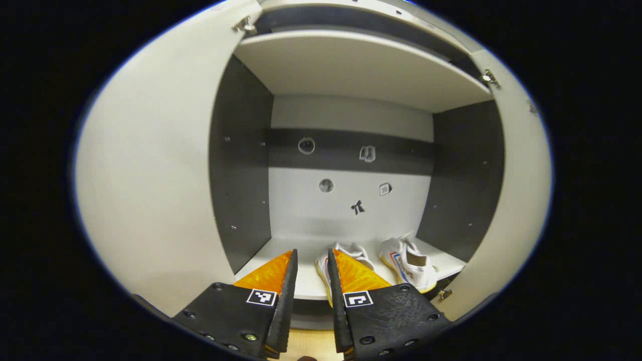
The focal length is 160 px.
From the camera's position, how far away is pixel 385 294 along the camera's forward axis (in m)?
0.061

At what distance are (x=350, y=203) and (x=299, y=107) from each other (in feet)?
1.068

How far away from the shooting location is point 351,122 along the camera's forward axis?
0.381 meters

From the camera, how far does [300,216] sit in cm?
45.1

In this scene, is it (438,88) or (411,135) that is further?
(411,135)

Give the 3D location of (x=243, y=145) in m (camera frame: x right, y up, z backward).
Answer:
(-0.133, 0.073, -0.250)

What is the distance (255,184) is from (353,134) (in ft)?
0.906

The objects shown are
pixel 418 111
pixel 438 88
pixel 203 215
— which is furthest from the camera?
pixel 418 111

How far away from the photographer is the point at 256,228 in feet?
1.105

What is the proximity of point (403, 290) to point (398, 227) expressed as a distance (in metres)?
0.448

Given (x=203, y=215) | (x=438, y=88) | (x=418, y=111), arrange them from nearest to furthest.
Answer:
(x=203, y=215), (x=438, y=88), (x=418, y=111)

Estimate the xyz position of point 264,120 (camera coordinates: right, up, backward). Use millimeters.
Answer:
(-132, 167, -336)

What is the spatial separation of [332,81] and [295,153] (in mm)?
225

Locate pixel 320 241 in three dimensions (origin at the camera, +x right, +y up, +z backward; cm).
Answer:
(0.0, -20.6, -46.0)

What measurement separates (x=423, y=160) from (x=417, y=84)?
0.249 meters

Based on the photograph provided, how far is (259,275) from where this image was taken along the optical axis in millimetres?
92

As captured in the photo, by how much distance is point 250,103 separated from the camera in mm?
242

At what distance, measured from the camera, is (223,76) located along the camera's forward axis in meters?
0.128

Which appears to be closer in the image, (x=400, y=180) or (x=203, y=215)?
(x=203, y=215)

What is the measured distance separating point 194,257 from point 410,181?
1.636 feet

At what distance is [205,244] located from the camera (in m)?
0.130

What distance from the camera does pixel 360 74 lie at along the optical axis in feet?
0.789

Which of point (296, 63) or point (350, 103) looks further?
point (350, 103)
